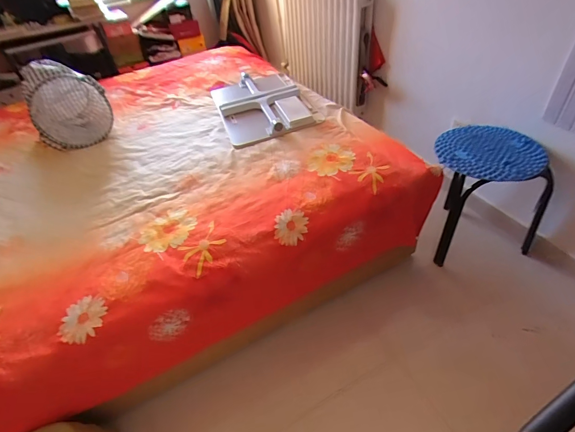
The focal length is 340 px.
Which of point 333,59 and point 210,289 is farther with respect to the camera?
point 333,59

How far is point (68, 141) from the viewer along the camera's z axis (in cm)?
150.6

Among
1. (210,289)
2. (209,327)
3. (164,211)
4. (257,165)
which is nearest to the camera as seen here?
(210,289)

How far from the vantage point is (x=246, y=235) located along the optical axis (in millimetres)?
1015

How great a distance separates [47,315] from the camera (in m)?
0.87

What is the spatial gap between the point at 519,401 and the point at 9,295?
1518 millimetres

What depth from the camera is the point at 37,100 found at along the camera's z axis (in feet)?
4.75

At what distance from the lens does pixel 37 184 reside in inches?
51.52

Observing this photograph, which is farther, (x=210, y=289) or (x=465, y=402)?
(x=465, y=402)

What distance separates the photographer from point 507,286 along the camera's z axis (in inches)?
53.11

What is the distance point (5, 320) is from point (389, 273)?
130.7cm

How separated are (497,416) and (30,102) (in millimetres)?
2078

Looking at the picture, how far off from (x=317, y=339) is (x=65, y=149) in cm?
136.9

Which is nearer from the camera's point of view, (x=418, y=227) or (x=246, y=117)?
(x=418, y=227)

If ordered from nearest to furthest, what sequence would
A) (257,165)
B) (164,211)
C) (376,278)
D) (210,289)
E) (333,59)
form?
(210,289) < (164,211) < (257,165) < (376,278) < (333,59)

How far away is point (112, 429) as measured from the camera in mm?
1090

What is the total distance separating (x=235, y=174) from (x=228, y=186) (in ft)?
0.24

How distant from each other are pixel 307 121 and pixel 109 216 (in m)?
0.82

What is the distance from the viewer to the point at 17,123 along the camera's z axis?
68.09 inches

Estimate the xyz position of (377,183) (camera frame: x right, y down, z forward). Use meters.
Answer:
(0.290, -0.106, 1.117)

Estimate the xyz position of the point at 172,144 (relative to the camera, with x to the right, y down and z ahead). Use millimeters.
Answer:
(-489, -303, 1460)

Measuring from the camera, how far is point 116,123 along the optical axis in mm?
1646

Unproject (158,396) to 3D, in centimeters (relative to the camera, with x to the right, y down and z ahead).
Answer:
(-45.2, 63.1, 121.0)
